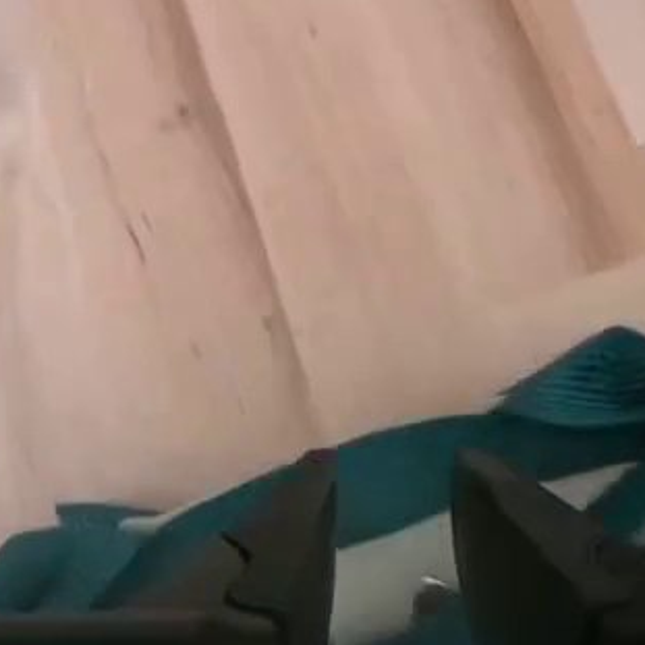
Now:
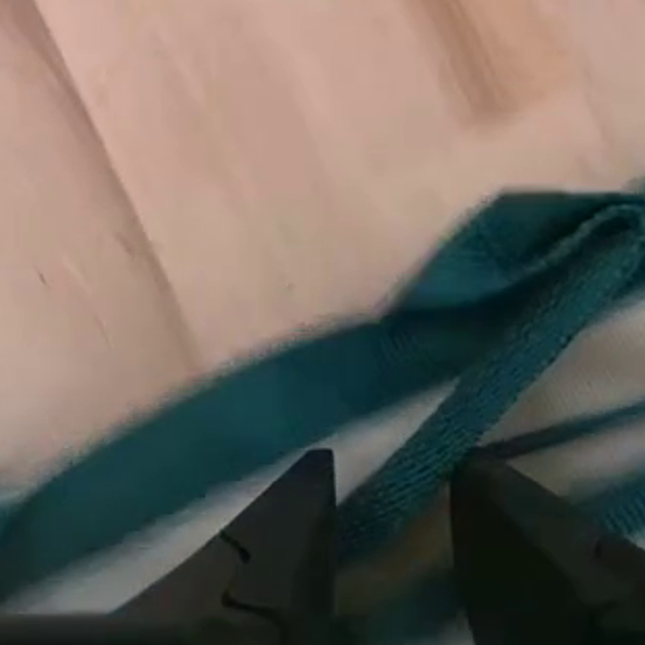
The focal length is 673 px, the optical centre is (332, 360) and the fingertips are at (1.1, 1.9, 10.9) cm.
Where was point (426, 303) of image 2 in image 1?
[520, 411]
